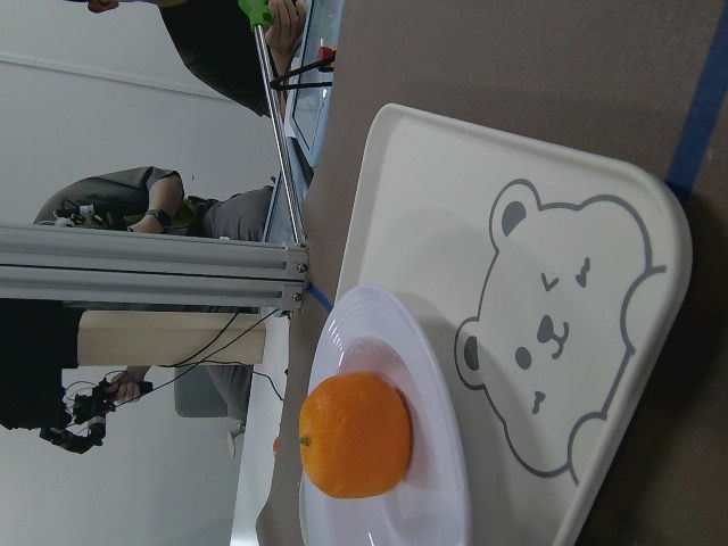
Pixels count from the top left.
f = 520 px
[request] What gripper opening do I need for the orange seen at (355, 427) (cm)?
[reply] Approximately 6.0cm.
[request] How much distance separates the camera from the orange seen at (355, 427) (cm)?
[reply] Approximately 27.0cm.
